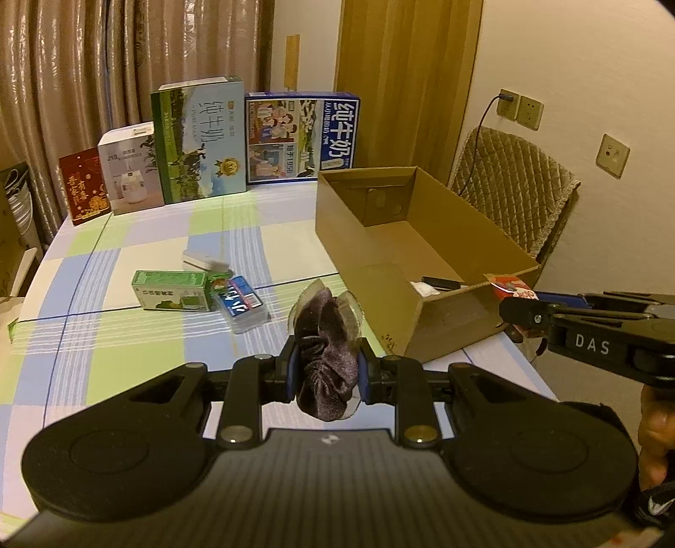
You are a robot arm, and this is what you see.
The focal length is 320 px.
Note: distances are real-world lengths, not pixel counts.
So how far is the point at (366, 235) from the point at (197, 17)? The distance separating the point at (366, 235) and the point at (197, 17) is roughly 55.3 in.
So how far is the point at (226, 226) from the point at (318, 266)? The distance separating the point at (226, 226) and the point at (318, 266) is roughly 8.6 in.
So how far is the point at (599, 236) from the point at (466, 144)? The distance separating the point at (599, 236) and the point at (466, 144) is roughly 20.5 in.
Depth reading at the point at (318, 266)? The point at (318, 266) appears at a camera distance of 21.1 in.
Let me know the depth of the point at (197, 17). In this image, the depth of the point at (197, 17) is roughly 39.4 in.
